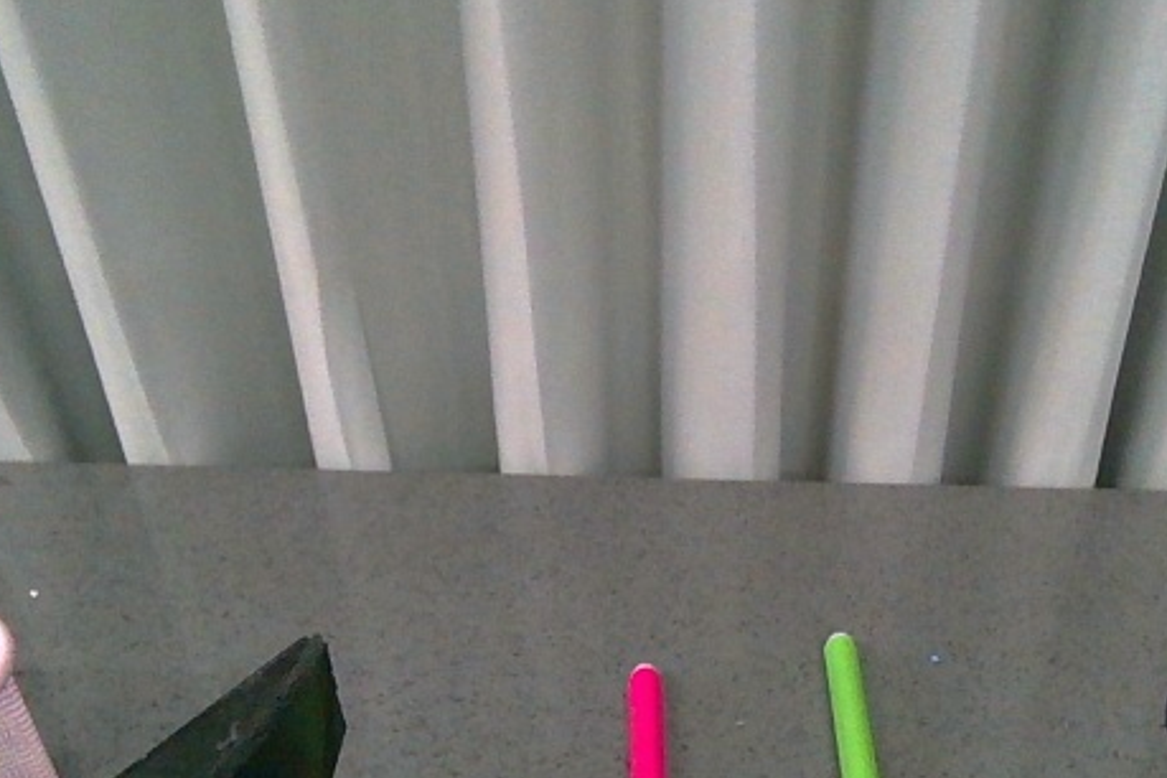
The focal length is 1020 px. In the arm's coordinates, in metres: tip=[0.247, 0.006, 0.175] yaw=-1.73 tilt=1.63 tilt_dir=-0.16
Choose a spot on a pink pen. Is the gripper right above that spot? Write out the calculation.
Pink pen: pixel (644, 692)
Going straight down, the gripper lands: below the picture
Gap right in the picture ~ -0.020 m
Gap up in the picture ~ 0.283 m
Picture right, in the arm's axes = (cos(yaw), sin(yaw)) = (cos(-1.73), sin(-1.73)) = (-0.159, -0.987)
Picture up, in the arm's axes = (-sin(yaw), cos(yaw)) = (0.987, -0.159)
Move = gap right * picture right + gap up * picture up = -0.020 * (-0.159, -0.987) + 0.283 * (0.987, -0.159) = (0.283, -0.025) m
New position = tip + move = (0.247, 0.006) + (0.283, -0.025) = (0.530, -0.019) m
Length of the move = sqrt(0.283**2 + (-0.025)**2) = 0.284 m
Lined up (within 0.02 m)? 0.284 >= 0.02, so no
